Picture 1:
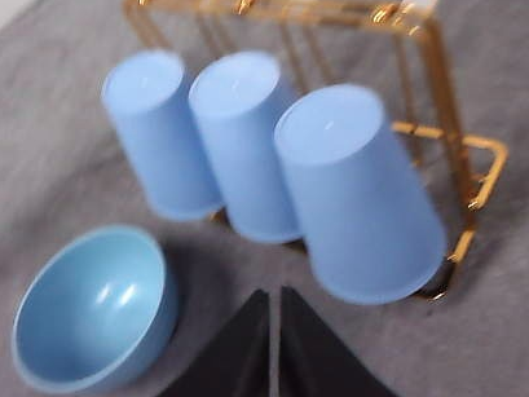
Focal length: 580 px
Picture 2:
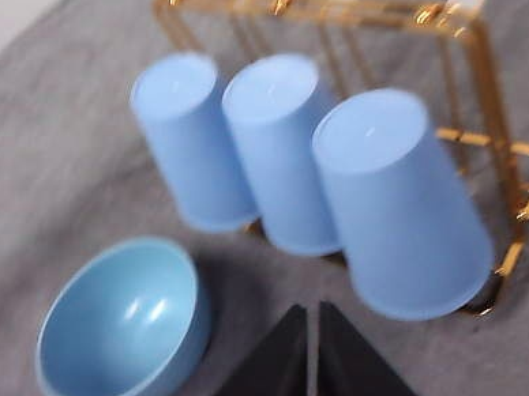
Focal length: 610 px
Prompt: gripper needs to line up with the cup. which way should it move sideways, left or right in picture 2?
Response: right

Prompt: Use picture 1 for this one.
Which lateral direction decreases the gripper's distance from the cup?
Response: right

